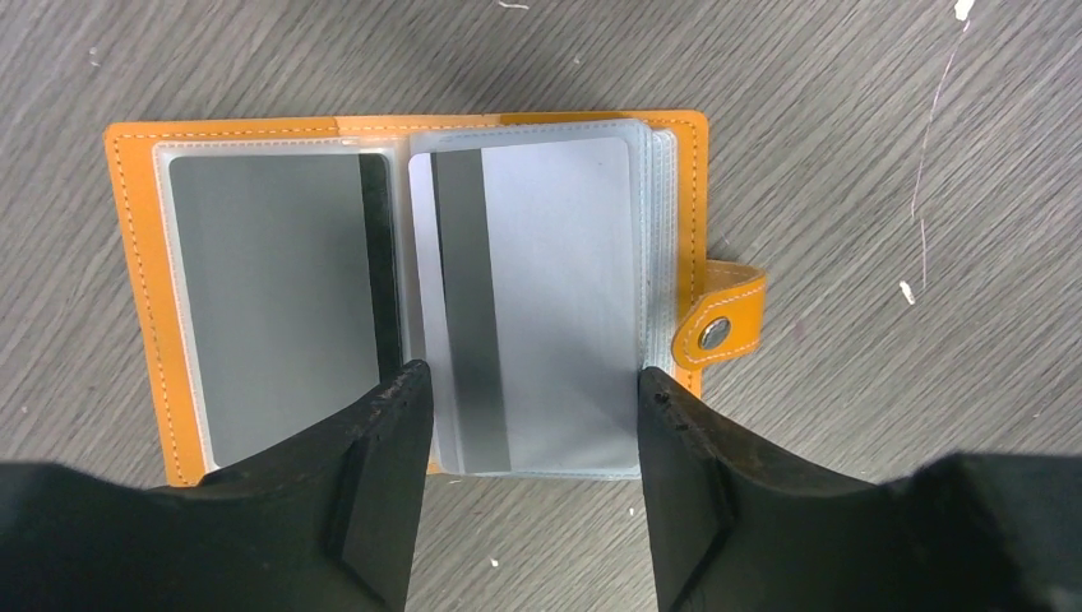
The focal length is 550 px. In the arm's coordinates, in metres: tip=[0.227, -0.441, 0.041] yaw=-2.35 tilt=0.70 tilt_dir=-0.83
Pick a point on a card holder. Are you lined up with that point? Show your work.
Card holder: at (237, 398)
Going straight down, the gripper lands at: (531, 375)
Error right in the picture ≈ -0.084 m
Error up in the picture ≈ -0.009 m
Picture right, in the arm's axes = (cos(yaw), sin(yaw)) = (cos(-2.35), sin(-2.35)) = (-0.703, -0.711)
Picture up, in the arm's axes = (-sin(yaw), cos(yaw)) = (0.711, -0.703)
Move = error right × picture right + error up × picture up = -0.084 × (-0.703, -0.711) + (-0.009) × (0.711, -0.703) = (0.053, 0.066) m
Goal = tip + move = (0.227, -0.441) + (0.053, 0.066) = (0.280, -0.375) m
Length of the move = √(0.053² + 0.066²) = 0.085 m
Lined up (within 0.02 m)? 0.085 ≥ 0.02, so no
